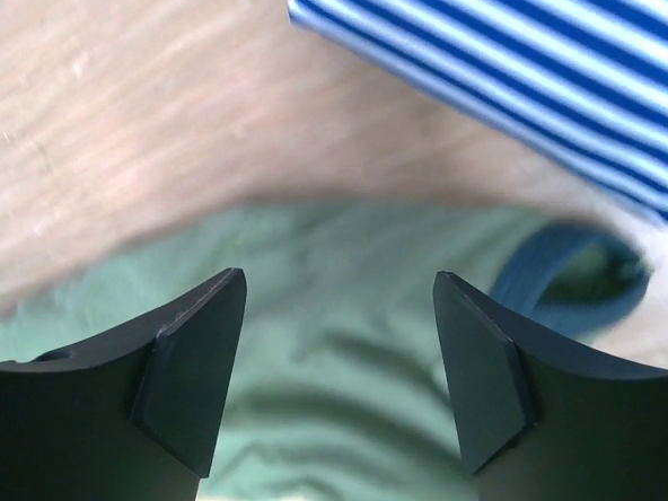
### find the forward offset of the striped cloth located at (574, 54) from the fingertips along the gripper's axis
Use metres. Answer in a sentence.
Only counting the approach direction, the striped cloth located at (574, 54) is forward of the fingertip plane by 0.039 metres.

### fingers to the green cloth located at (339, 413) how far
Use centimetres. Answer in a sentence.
The green cloth located at (339, 413) is located 12.1 centimetres from the end effector's fingertips.

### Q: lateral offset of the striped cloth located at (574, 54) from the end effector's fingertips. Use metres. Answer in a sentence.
The side offset from the fingertips to the striped cloth located at (574, 54) works out to 0.069 metres right.

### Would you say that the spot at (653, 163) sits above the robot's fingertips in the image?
Yes.

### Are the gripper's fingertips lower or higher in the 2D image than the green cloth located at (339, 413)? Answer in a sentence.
The gripper's fingertips are higher in the 2D image.

